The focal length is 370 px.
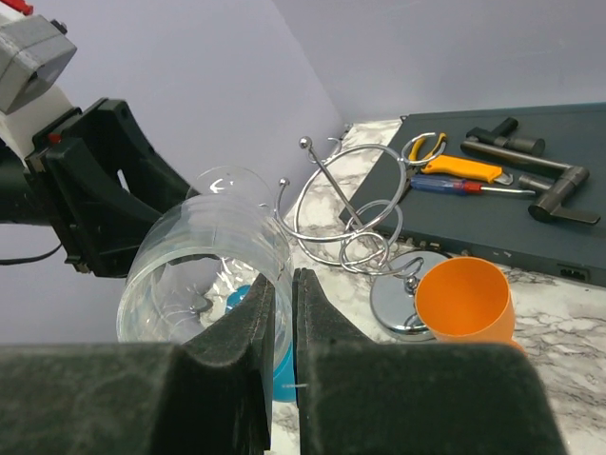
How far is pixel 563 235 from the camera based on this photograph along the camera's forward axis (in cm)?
44.7

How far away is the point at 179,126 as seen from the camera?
0.730 m

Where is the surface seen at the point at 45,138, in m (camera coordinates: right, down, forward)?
(-0.158, -0.054, 0.227)

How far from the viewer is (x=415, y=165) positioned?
0.654 meters

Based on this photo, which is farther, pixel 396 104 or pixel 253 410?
pixel 396 104

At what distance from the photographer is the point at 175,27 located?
2.287 ft

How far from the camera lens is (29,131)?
22.0cm

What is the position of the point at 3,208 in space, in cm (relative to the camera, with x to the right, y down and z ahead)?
(-20.2, -1.2, 25.0)

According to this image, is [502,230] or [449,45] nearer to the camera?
[502,230]

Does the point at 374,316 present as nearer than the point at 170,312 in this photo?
No

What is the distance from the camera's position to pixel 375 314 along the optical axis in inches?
21.66

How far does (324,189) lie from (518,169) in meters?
0.408

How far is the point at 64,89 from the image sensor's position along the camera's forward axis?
596 mm

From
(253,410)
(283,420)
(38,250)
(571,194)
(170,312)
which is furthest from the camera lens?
(38,250)

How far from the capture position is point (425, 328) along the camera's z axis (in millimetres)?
493

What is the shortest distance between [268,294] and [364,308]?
0.494 m

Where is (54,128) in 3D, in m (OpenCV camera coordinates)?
(-0.156, -0.062, 0.233)

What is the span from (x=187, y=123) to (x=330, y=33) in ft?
1.201

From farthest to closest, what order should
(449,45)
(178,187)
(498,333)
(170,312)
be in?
(449,45) > (498,333) > (178,187) > (170,312)

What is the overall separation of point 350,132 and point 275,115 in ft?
0.662

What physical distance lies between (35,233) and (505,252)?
0.710 m

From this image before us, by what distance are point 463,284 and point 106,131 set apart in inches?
13.75

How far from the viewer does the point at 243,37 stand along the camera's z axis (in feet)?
2.585
